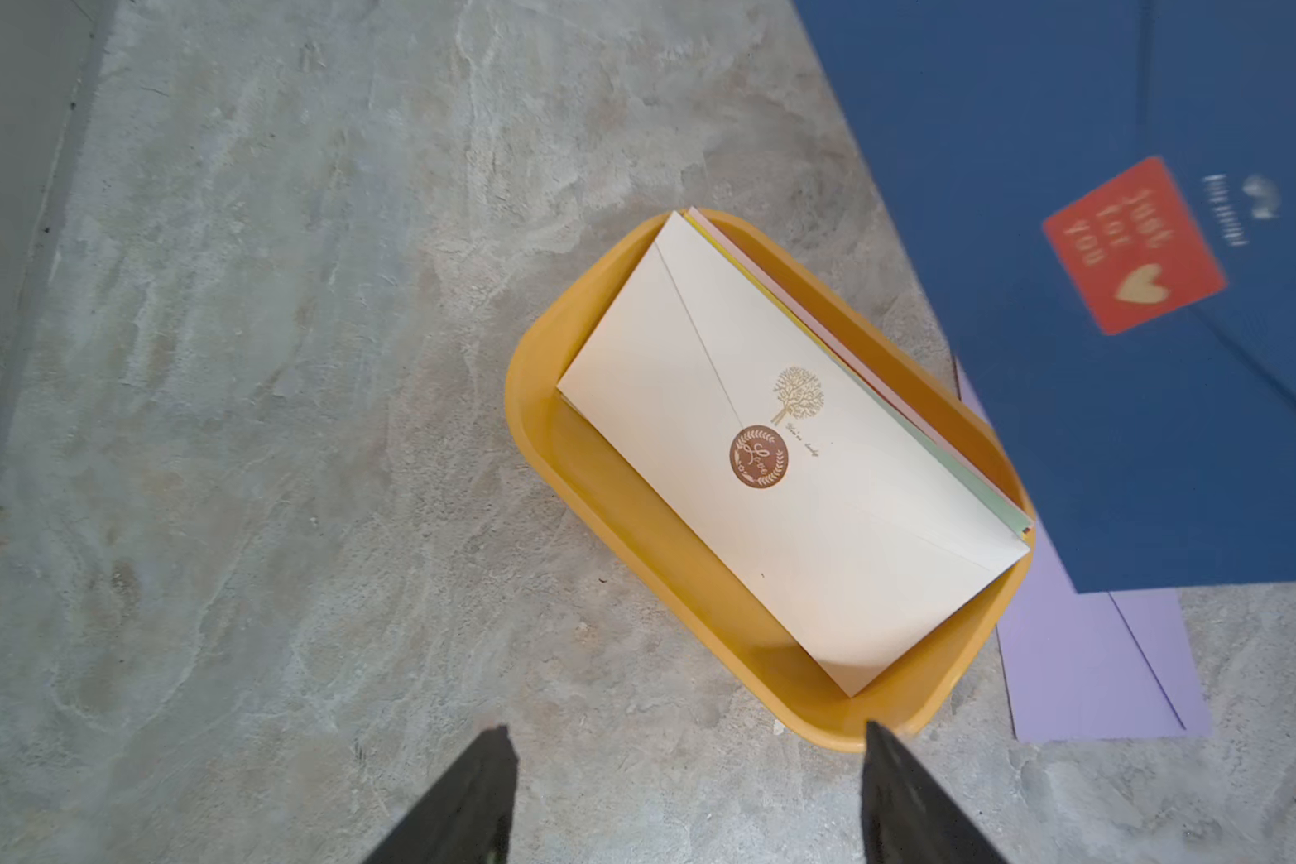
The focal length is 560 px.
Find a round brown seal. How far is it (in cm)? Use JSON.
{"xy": [758, 455], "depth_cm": 28.3}
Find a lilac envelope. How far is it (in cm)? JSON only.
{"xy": [1101, 669], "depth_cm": 30.4}
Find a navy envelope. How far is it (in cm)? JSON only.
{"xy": [1271, 438], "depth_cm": 14.9}
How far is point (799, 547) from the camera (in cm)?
28.4
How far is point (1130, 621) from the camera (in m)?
0.312
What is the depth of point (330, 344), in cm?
32.5
